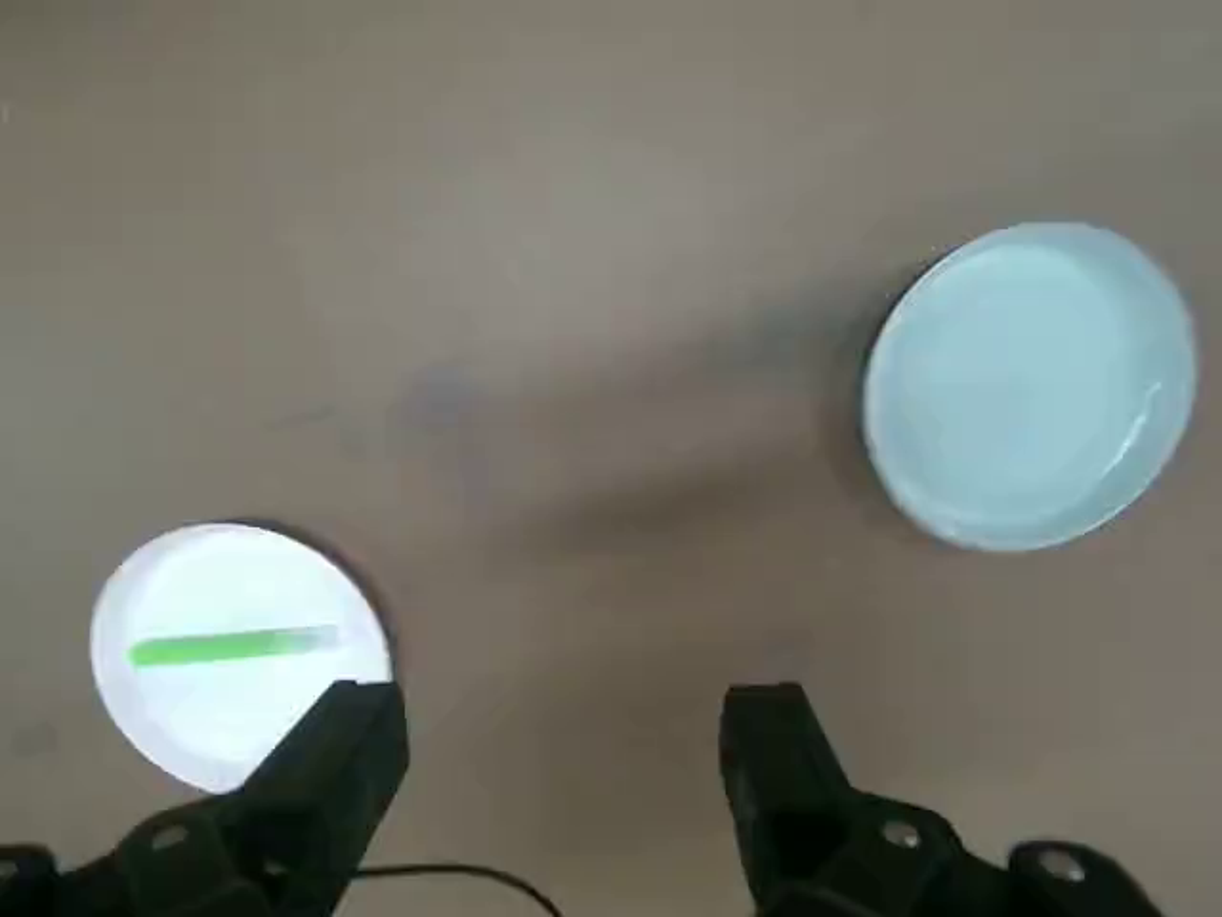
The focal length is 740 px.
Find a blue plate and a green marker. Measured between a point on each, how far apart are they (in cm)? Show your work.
Blue plate: pixel (1032, 388), depth ≈ 42.8 cm
Green marker: pixel (231, 652), depth ≈ 46.6 cm
Offset in the image plane ≈ 51.3 cm
Depth offset = 46.6 − 42.8 = 3.8 cm
Total distance = √(offset in the image plane² + depth offset²) = √(51.3² + 3.8²) = 51.4 cm
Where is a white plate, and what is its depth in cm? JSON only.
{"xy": [212, 713], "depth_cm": 47.4}
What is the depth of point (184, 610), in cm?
45.9
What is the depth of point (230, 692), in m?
0.472
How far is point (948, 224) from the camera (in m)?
0.414
